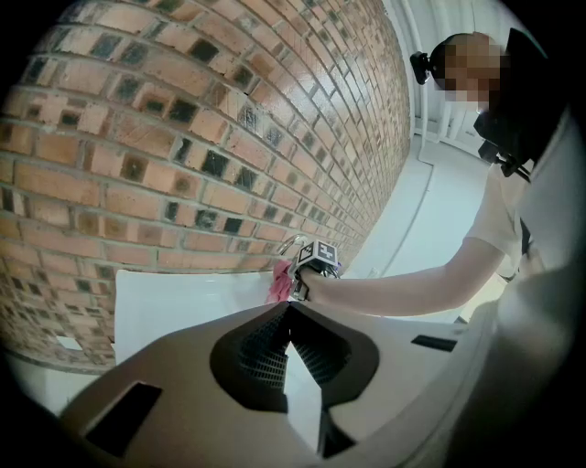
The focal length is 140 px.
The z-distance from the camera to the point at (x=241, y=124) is 23 cm.
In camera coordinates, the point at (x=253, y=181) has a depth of 32 cm.
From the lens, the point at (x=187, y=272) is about 32 cm away.
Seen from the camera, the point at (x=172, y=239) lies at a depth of 25 cm.
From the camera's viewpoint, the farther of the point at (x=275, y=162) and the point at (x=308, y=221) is the point at (x=308, y=221).
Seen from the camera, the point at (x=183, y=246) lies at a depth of 28 cm.
